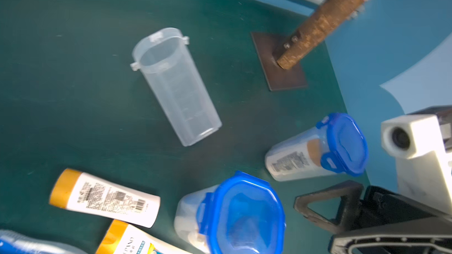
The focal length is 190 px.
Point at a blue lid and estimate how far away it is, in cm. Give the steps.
Pixel: (347, 157)
Edge pixels: (339, 113), (346, 173)
Apparent size = √((346 − 339)² + (173 − 113)²) = 60 px
Real size ≈ 7.8 cm
Depth = focal length × real size / apparent size = 190 × 7.8 / 60 = 24.7 cm
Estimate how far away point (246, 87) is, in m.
0.390
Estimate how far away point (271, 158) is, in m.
0.354
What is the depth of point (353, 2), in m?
0.301
